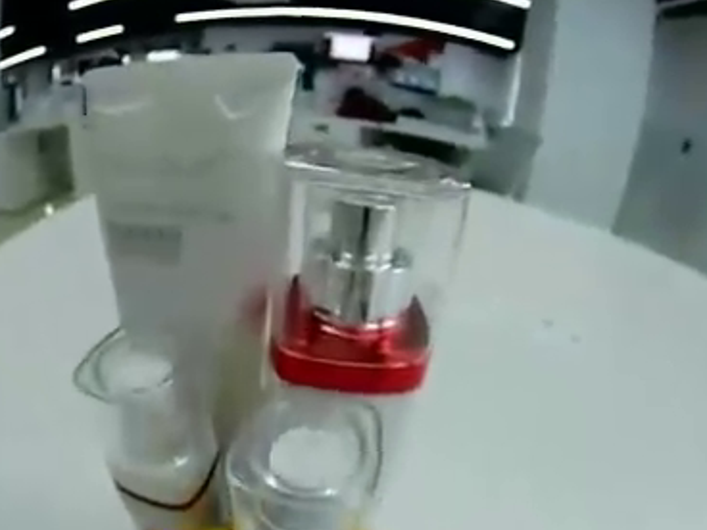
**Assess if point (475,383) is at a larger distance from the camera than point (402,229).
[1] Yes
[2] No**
1

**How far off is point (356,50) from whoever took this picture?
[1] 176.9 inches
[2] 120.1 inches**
1

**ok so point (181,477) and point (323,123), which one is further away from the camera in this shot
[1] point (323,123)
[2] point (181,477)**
1

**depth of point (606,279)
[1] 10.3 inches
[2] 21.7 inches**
2

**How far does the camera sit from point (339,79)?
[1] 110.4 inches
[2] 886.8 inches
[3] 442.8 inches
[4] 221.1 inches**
1

